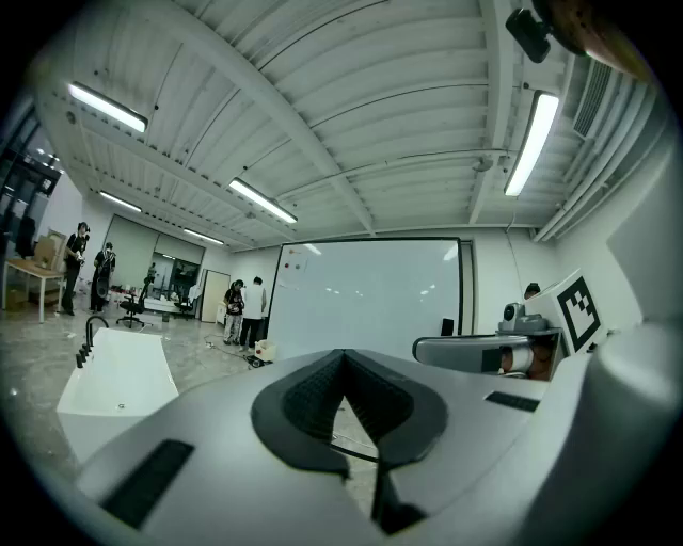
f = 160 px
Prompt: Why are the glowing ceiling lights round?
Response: The glowing ceiling lights aren't round; they are long, straight strips.

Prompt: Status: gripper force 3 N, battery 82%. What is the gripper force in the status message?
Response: The gripper force is 3 N.

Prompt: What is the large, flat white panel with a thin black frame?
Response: A whiteboard.

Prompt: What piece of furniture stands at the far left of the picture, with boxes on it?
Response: A table.

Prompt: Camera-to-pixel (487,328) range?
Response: From the viewpoint of this photo, pixel (487,328) is 6.6 ft away.

